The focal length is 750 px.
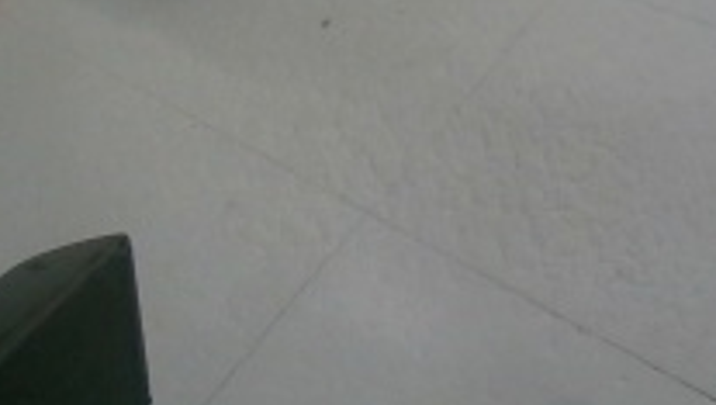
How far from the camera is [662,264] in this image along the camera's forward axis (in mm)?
149

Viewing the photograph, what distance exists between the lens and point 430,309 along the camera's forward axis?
0.154 meters

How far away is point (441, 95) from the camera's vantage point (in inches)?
7.41

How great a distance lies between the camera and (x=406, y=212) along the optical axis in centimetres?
17.0

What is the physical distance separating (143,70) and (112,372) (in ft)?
0.475

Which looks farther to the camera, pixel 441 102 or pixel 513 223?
pixel 441 102

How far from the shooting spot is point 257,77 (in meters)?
0.205

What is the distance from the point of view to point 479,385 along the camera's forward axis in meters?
0.143

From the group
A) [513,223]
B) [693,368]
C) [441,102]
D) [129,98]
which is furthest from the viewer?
[129,98]

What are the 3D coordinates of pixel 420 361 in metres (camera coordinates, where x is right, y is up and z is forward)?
(0.013, -0.032, 0.149)

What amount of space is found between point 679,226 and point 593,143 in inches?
1.13

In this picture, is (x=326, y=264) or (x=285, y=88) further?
(x=285, y=88)

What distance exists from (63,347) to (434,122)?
122 mm

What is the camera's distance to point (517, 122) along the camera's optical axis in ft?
0.585

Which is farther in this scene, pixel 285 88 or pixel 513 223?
pixel 285 88

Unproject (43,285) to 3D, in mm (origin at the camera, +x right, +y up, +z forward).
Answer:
(-31, -8, 79)

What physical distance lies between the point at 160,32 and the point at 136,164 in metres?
0.048

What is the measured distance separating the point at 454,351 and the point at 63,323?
0.088 meters

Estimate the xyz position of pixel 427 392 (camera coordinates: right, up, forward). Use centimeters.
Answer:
(1.4, -3.7, 14.4)

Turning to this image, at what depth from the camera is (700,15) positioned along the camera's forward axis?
18.7cm

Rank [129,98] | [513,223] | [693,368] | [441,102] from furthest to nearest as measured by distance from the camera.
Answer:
[129,98] > [441,102] > [513,223] > [693,368]

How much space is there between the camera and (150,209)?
0.186 metres

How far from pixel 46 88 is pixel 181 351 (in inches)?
3.87
